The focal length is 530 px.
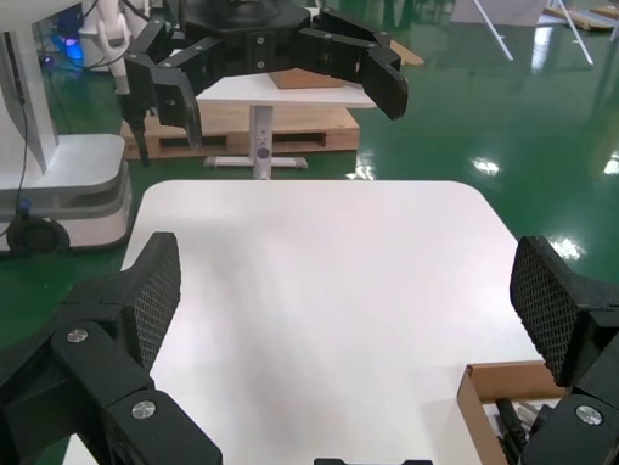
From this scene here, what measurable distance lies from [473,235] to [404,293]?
6.72 inches

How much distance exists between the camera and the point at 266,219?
810 millimetres

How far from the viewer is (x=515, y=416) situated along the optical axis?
1.667 feet

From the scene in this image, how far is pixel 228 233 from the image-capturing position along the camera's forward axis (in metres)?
0.782

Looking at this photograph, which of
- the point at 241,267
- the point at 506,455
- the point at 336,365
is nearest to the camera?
the point at 506,455

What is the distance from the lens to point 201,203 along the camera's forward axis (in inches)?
33.17

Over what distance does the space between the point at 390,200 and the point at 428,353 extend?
0.316 meters

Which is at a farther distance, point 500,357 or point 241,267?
point 241,267

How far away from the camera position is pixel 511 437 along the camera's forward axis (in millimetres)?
489

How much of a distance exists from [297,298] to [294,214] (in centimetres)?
18.8

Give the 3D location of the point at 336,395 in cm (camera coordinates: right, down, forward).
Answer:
(2.8, 16.8, 55.3)

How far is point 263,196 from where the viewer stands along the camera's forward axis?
861 mm

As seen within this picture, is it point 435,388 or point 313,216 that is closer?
point 435,388

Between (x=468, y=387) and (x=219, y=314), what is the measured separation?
0.298 metres

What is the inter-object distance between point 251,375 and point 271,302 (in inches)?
4.45

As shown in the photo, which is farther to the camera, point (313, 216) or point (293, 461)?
point (313, 216)

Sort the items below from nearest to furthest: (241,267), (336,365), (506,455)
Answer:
(506,455)
(336,365)
(241,267)

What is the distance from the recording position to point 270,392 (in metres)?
0.555

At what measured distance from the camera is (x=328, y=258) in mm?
732

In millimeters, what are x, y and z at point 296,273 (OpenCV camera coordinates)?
(-18, 54, 707)

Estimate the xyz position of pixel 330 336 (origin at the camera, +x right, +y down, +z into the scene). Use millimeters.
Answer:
(24, 120, 617)

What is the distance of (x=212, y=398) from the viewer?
0.550 meters
